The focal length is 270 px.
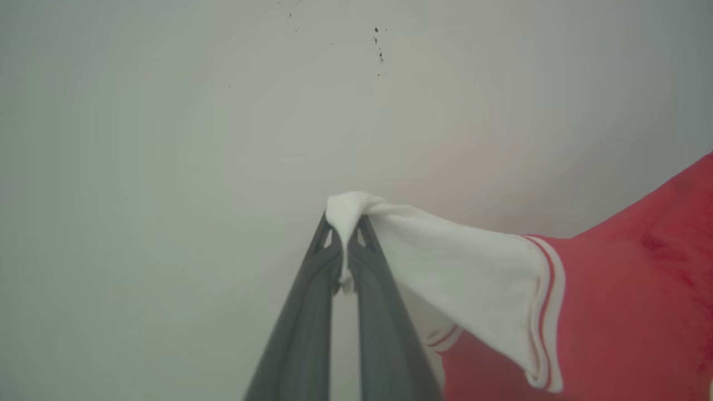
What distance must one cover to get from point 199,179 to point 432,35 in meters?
0.326

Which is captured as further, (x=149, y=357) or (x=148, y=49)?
(x=149, y=357)

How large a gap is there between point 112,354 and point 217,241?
10.95 inches

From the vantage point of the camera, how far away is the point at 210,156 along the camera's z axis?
0.335m

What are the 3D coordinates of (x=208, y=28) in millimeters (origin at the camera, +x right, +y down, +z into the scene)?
(-144, -160, 258)

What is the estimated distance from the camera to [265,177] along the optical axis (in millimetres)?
356

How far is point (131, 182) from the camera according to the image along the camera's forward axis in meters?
0.312

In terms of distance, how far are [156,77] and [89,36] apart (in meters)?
0.077

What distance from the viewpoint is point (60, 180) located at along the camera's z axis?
0.302 metres

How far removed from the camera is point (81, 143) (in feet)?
0.977

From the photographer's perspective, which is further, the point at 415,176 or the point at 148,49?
the point at 415,176

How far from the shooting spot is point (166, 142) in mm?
320

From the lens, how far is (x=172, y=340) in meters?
0.403

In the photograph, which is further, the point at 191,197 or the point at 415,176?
the point at 415,176

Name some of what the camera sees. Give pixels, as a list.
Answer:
- garment (629, 289)

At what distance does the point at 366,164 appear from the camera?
39.7cm

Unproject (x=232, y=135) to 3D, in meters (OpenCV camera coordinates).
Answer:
(-0.153, -0.071, 0.335)

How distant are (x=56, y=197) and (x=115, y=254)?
0.309 ft
